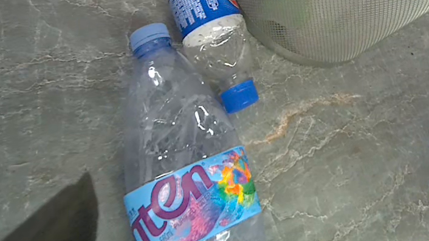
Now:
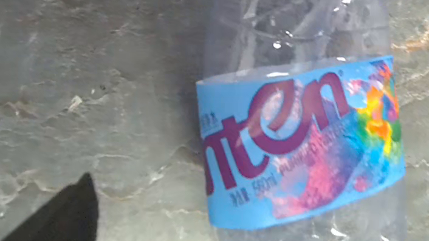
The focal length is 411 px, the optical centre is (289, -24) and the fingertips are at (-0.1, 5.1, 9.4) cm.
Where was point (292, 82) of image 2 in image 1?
[173, 176]
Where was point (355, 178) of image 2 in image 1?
[220, 219]
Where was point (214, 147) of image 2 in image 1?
[136, 227]
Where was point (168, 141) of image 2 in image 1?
out of view
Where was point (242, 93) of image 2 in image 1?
[146, 191]
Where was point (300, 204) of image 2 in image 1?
out of view
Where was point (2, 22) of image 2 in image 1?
[8, 201]
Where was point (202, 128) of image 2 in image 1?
[129, 220]
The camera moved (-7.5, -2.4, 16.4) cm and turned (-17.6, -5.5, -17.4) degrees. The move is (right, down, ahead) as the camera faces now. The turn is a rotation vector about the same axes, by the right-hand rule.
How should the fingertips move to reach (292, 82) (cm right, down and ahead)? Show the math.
In image 1: (173, 176)
Lens distortion: small
With the camera's turn undone = (173, 176) rotated by (17.6, 5.5, 17.4) degrees = (191, 3)
Parallax in x = 191 - 292 = -101 px
Pixels from centre = 191 - 289 = -98 px
Depth = (focal length * move right - pixels from centre * move ahead) / parallax = (411 * (-7.5) - (-98) * 16.4) / (-101) = (-3082.5 - (-1607.2)) / (-101) = -1475.3 / (-101) = 14.6 cm
Right of the camera ~ 0.1 cm
Down from the camera ~ 3.5 cm
Offset = (right, down, depth) - fingertips = (0.1, 3.5, 14.6) - (-0.1, 5.1, 9.4) = (0.2, -1.6, 5.2) cm
Would the fingertips close on that exact spot? no
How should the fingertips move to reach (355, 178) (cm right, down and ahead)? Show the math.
In image 1: (220, 219)
Lens distortion: small
With the camera's turn undone = (220, 219) rotated by (17.6, 5.5, 17.4) degrees = (222, 49)
Parallax in x = 222 - 355 = -133 px
Pixels from centre = 222 - 289 = -67 px
Depth = (focal length * move right - pixels from centre * move ahead) / parallax = (411 * (-7.5) - (-67) * 16.4) / (-133) = (-3082.5 - (-1098.8)) / (-133) = -1983.7 / (-133) = 14.9 cm
Right of the camera ~ 2.4 cm
Down from the camera ~ 6.9 cm
Offset = (right, down, depth) - fingertips = (2.4, 6.9, 14.9) - (-0.1, 5.1, 9.4) = (2.5, 1.8, 5.5) cm
Would the fingertips close on that exact spot? no
